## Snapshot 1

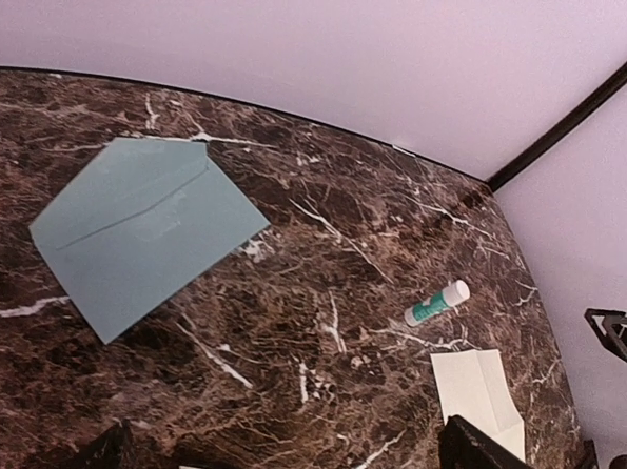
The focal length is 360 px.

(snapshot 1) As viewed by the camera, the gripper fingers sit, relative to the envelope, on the right.
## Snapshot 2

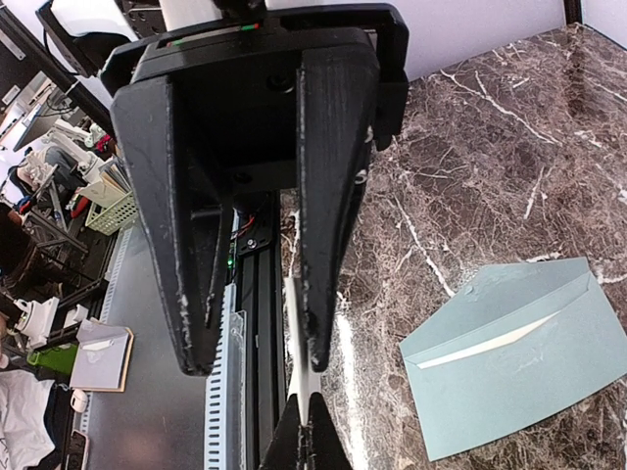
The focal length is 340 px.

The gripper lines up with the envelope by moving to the right.
